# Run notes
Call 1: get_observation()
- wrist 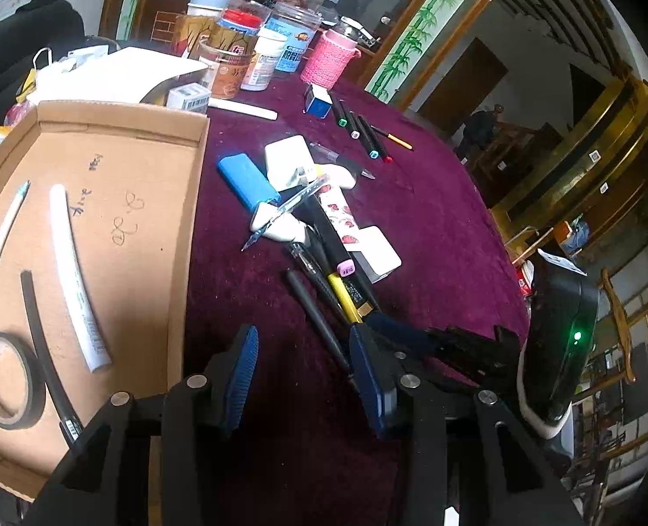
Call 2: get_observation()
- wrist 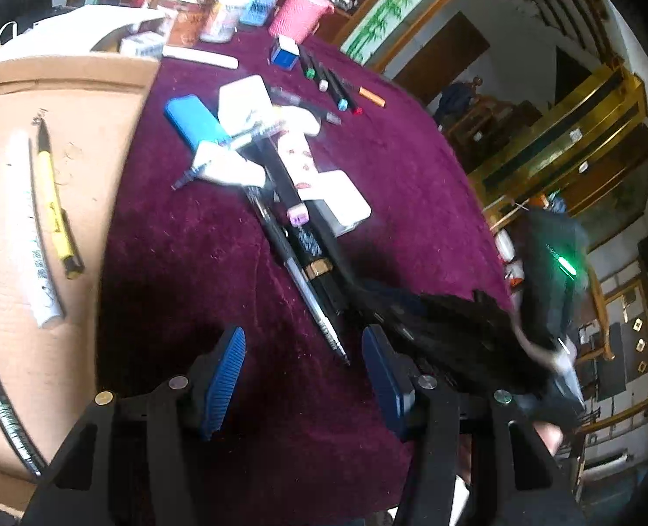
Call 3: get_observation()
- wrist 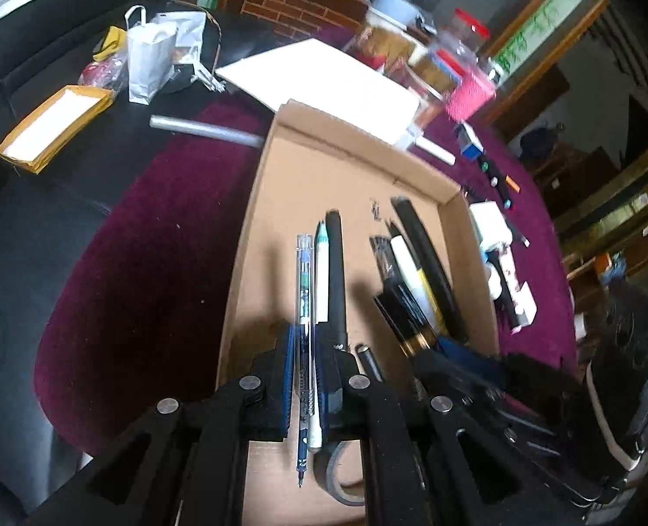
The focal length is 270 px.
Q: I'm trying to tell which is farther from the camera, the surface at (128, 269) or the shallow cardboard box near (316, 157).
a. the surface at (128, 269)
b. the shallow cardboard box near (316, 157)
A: b. the shallow cardboard box near (316, 157)
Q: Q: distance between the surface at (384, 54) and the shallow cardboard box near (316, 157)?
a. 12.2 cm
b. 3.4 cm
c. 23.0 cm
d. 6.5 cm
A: c. 23.0 cm
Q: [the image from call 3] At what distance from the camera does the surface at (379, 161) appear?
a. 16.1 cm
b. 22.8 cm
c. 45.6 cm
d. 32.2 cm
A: b. 22.8 cm
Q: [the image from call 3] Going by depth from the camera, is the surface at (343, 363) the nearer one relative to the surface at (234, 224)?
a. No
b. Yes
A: b. Yes
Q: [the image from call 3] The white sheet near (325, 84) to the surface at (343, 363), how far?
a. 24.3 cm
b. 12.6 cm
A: a. 24.3 cm
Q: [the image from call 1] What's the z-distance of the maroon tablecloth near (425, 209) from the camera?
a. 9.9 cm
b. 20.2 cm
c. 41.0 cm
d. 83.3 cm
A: c. 41.0 cm
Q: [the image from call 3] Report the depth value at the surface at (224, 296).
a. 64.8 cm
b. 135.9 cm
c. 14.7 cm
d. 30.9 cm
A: c. 14.7 cm
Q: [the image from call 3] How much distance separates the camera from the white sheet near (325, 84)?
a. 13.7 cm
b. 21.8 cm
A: b. 21.8 cm
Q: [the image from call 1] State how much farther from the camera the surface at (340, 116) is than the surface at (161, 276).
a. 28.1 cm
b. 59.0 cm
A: a. 28.1 cm
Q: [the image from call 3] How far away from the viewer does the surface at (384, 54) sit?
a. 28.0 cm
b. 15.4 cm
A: a. 28.0 cm
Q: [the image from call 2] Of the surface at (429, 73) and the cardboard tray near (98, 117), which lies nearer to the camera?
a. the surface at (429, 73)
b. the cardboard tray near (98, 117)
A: b. the cardboard tray near (98, 117)
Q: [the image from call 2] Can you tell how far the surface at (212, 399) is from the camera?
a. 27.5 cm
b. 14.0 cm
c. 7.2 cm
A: c. 7.2 cm
